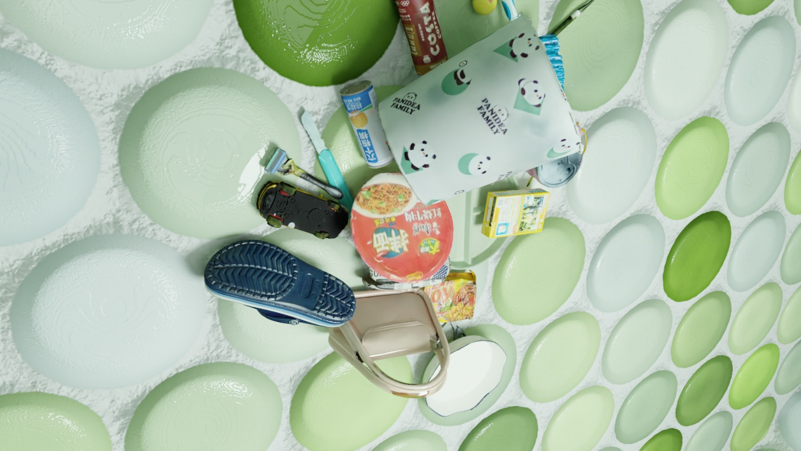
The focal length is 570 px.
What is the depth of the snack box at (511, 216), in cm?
113.3
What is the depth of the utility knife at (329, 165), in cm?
95.0
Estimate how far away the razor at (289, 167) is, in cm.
92.8
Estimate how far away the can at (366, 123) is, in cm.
93.0
